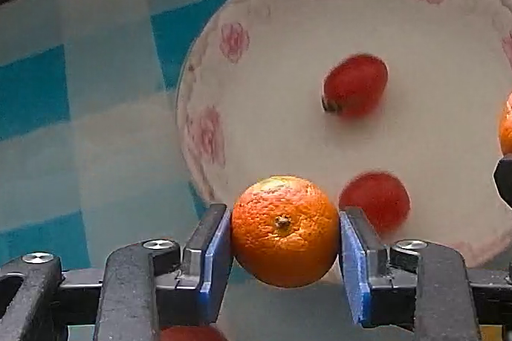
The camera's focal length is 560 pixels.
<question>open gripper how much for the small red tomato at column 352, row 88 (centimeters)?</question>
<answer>3</answer>
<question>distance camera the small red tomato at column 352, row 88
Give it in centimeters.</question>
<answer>26</answer>
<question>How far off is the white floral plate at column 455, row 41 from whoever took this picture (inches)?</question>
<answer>11</answer>
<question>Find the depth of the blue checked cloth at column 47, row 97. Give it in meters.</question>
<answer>0.30</answer>
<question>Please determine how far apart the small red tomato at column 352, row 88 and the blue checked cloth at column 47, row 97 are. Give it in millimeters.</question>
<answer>173</answer>
